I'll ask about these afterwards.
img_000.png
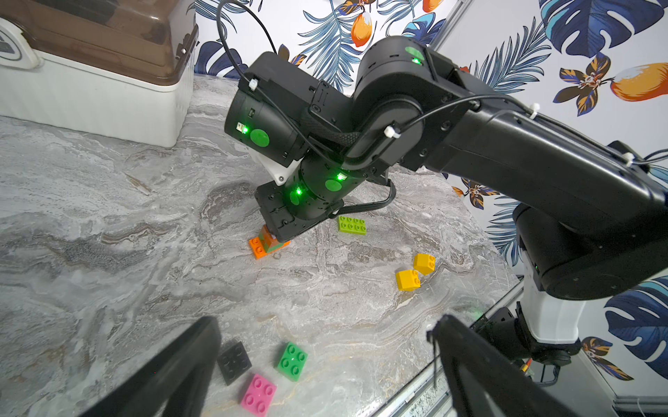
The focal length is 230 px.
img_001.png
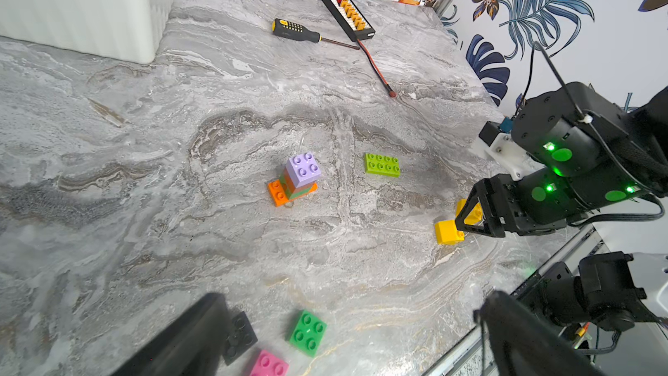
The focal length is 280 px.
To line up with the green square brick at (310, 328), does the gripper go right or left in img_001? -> Left.
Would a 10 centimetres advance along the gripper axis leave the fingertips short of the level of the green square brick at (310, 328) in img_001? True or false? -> True.
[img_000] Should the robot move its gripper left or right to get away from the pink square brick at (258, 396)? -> Right.
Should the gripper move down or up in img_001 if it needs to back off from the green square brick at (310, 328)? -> Up.
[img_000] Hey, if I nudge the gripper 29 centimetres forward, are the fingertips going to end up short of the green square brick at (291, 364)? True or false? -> False.
